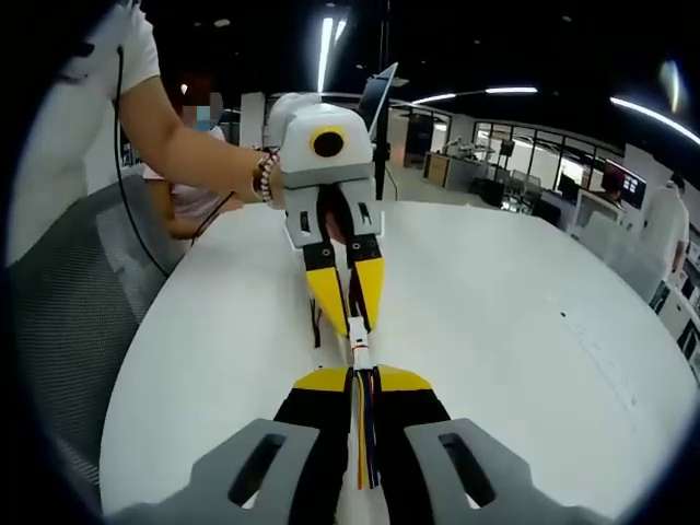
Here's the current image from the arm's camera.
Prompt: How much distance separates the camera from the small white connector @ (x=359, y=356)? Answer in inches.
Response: 5.3 in

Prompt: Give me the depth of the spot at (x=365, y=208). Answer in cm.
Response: 18.7 cm

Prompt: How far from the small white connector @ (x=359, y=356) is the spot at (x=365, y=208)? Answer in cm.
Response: 11.5 cm

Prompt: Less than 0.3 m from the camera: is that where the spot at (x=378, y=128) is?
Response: no

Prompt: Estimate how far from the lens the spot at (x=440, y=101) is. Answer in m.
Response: 4.854 m

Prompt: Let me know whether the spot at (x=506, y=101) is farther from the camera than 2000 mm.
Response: yes

